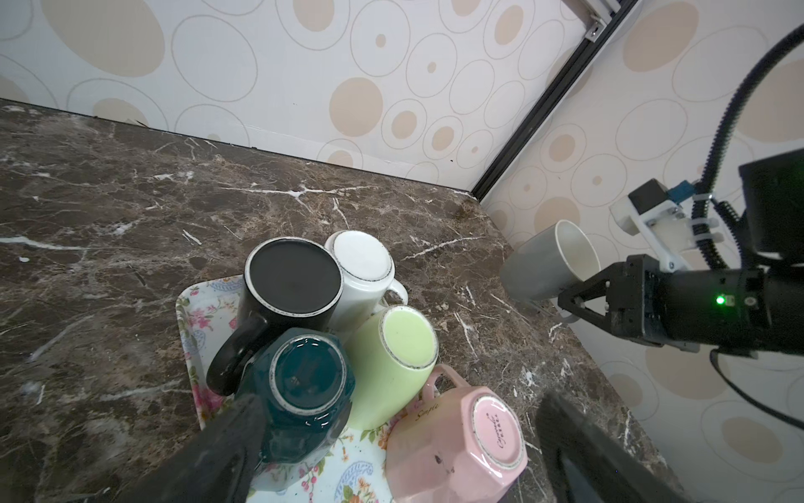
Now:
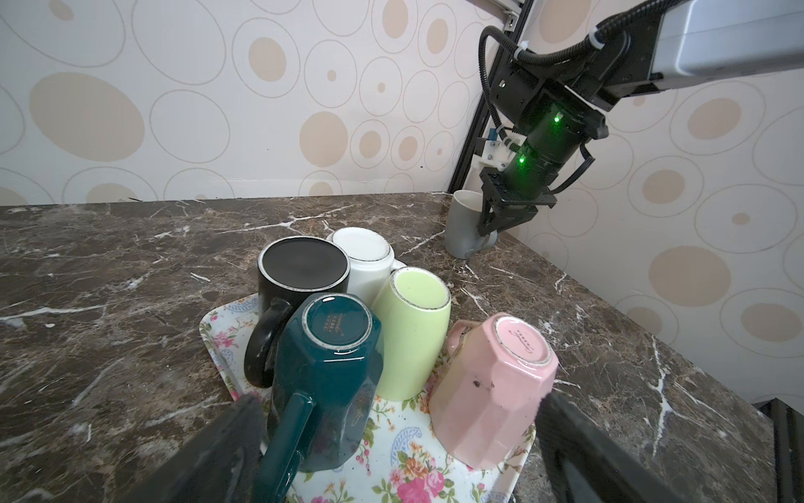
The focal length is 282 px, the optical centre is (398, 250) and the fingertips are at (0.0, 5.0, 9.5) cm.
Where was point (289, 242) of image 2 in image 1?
[284, 244]
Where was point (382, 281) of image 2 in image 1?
[374, 303]
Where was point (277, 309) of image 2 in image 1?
[254, 324]
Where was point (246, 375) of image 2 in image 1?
[208, 384]
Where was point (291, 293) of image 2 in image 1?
[270, 313]
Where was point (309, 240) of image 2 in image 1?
[306, 246]
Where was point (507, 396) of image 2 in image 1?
[464, 486]
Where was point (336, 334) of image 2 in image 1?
[303, 390]
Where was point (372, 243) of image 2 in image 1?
[374, 256]
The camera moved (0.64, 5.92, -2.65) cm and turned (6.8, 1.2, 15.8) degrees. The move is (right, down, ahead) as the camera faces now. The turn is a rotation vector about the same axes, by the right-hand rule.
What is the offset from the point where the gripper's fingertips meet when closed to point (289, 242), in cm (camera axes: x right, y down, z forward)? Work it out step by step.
Match in image 1: (284, 244)
Lens distortion: small
With the camera's turn undone = (284, 244) rotated by (-6.8, -1.2, -15.8) degrees = (283, 310)
Parallax in y = 310 - 242 = 68 px
Pixels from centre = 310 - 250 = 60 px
Depth = (focal length * move down - pixels from centre * move ahead) / parallax = (282 * 5.92 - 60 * (-2.65)) / 68 = (1669.44 - (-159)) / 68 = 1828.44 / 68 = 26.9 cm
Right of the camera = (x - centre x) * depth / focal length = (289 - 398) * 26.9 / 282 = -10.4 cm
Down from the camera = (y - centre y) * depth / focal length = (242 - 250) * 26.9 / 282 = -0.8 cm
From the fingertips = (right, down, depth) - fingertips = (-10.4, -0.8, 26.9) - (0.0, 5.0, 9.5) = (-10.4, -5.8, 17.4) cm
Between the fingers? no
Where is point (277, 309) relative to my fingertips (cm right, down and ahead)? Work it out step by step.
Match in image 1: (254, 324)
Lens distortion: small
With the camera's turn undone = (254, 324) rotated by (-6.8, -1.2, -15.8) degrees = (271, 402)
Parallax in y = 402 - 309 = 93 px
Pixels from centre = 402 - 250 = 152 px
Depth = (focal length * move down - pixels from centre * move ahead) / parallax = (282 * 5.92 - 152 * (-2.65)) / 93 = (1669.44 - (-402.8)) / 93 = 2072.24 / 93 = 22.3 cm
Right of the camera: about -9.6 cm
Down from the camera: about 4.4 cm
From the fingertips = (right, down, depth) - fingertips = (-9.6, 4.4, 22.3) - (0.0, 5.0, 9.5) = (-9.6, -0.6, 12.8) cm
Between the fingers? no
